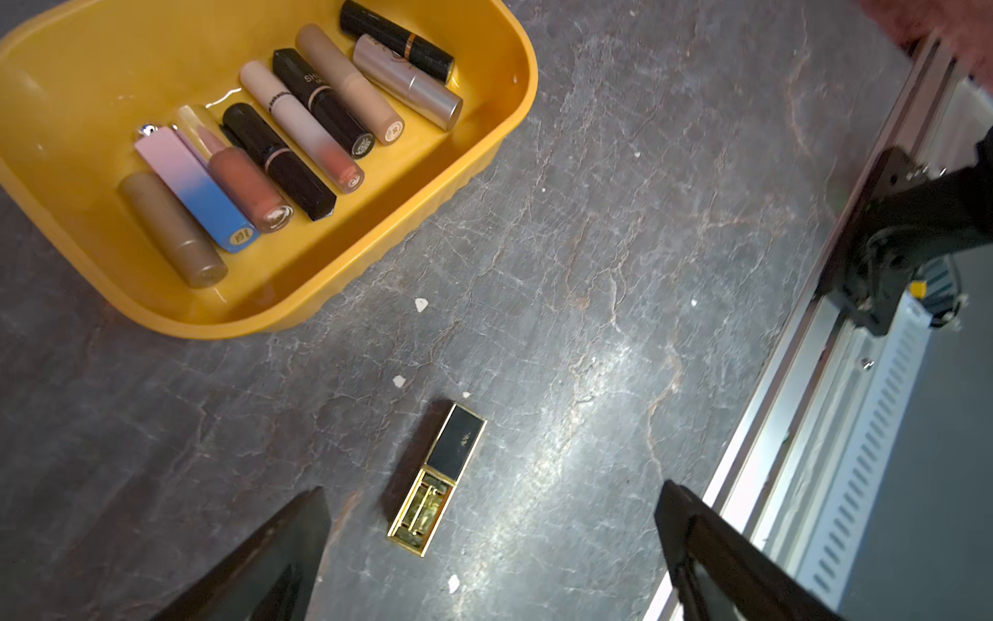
The distance of the square black-and-gold lipstick at (437, 477) from the yellow-orange storage box at (376, 242) is about 0.125m.
The camera is separated from the square black-and-gold lipstick by 0.196m.
The breadth of the square black-and-gold lipstick is about 0.022m.
The camera is separated from the yellow-orange storage box by 0.168m.
